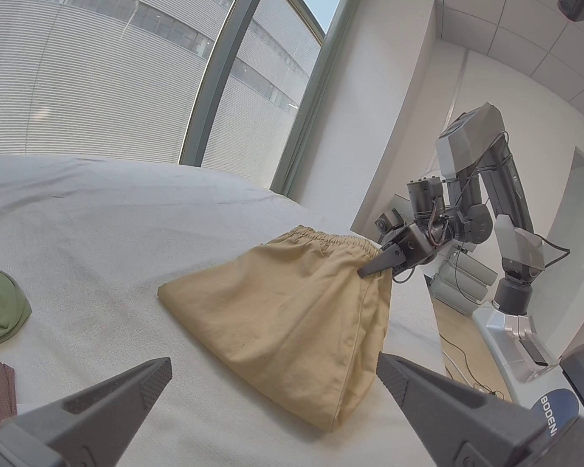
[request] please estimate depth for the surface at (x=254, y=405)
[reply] 7 in.
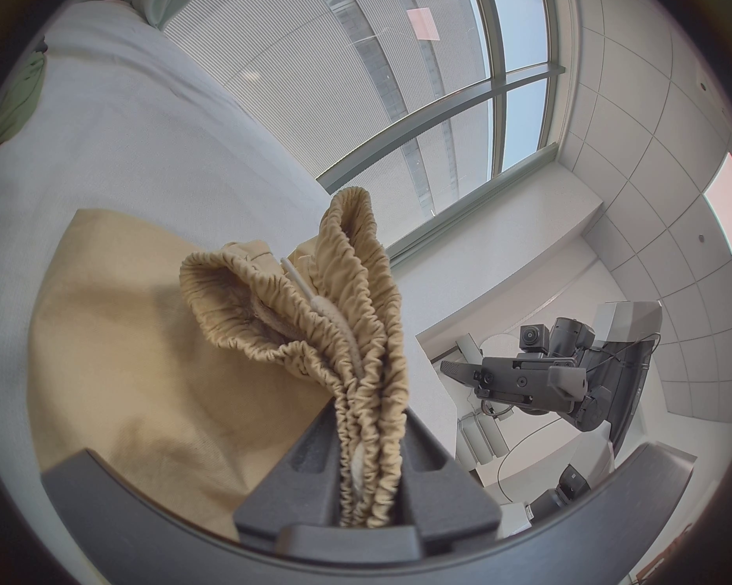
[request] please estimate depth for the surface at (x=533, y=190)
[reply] 66 in.
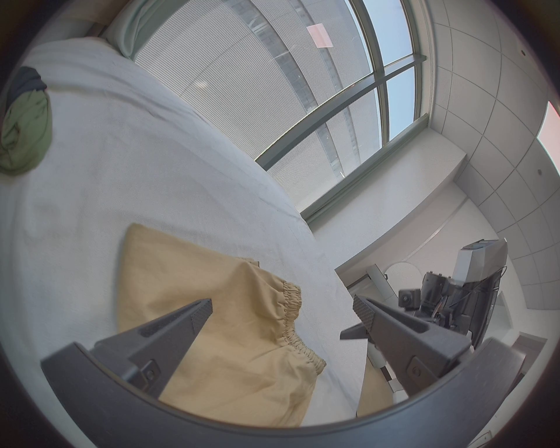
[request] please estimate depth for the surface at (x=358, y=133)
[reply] 59 in.
